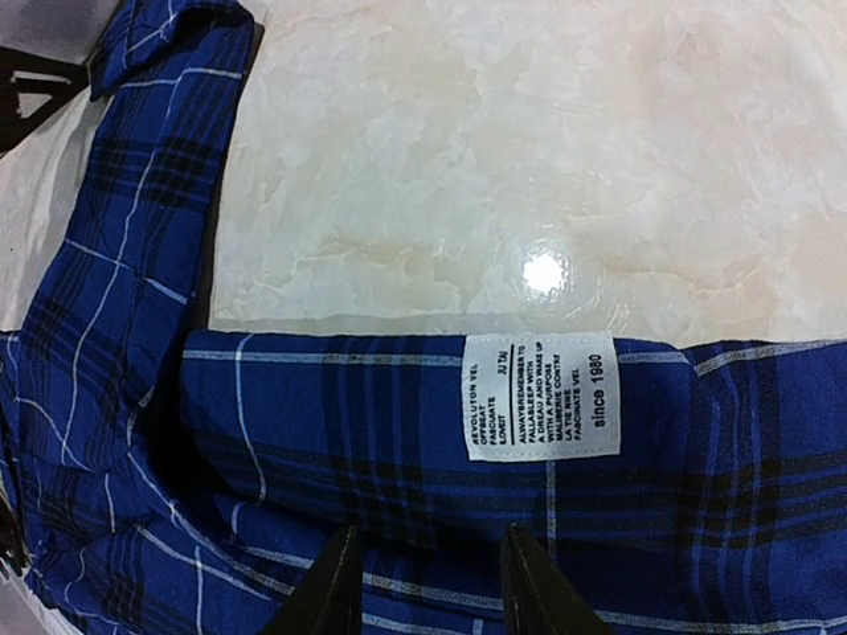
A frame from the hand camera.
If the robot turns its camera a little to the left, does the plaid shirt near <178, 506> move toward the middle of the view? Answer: Yes
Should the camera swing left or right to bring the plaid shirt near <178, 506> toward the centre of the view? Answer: Left
